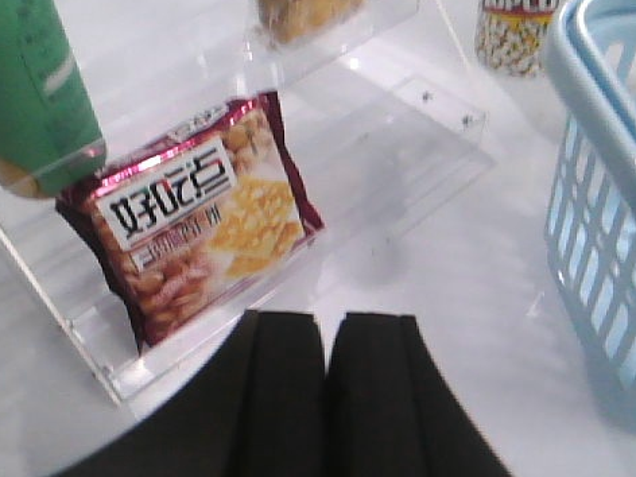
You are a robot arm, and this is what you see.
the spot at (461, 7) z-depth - 68.0 centimetres
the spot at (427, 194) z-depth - 51.3 centimetres
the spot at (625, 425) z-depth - 39.1 centimetres
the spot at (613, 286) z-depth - 35.8 centimetres
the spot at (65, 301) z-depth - 46.3 centimetres
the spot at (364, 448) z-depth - 8.0 centimetres
